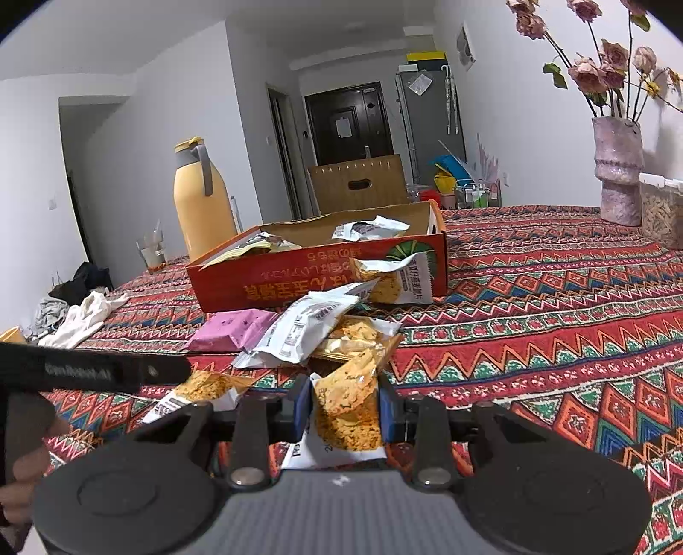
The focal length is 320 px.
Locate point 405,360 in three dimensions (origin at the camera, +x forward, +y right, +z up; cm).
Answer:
(24.3, 4.9, -4.0)

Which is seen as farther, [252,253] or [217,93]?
[217,93]

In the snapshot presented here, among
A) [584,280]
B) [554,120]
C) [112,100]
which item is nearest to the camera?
[584,280]

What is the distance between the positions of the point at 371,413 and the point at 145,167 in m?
3.737

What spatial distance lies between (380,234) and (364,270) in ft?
0.205

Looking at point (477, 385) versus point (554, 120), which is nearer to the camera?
point (477, 385)

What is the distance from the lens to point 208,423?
0.080 metres

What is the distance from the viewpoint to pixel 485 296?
31.2 cm

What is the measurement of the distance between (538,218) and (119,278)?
176.06 inches

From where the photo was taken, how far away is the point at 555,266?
345 mm

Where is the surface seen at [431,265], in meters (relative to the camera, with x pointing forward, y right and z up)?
(0.314, 0.090, 0.044)

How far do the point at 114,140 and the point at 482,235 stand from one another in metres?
4.026

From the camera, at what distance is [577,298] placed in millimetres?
268

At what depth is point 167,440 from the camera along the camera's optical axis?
72 millimetres

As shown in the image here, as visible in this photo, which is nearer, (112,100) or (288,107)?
(112,100)

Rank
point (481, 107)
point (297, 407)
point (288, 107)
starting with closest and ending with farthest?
point (297, 407), point (481, 107), point (288, 107)

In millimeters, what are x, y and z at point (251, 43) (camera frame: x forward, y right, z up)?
(2491, -1008, 2924)

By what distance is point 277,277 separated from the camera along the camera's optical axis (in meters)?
0.358

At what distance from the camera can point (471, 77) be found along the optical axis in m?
1.736

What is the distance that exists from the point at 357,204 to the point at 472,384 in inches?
45.12

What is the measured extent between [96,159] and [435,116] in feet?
12.961

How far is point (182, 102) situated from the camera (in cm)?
237.3

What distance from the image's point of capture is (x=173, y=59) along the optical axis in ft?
7.042
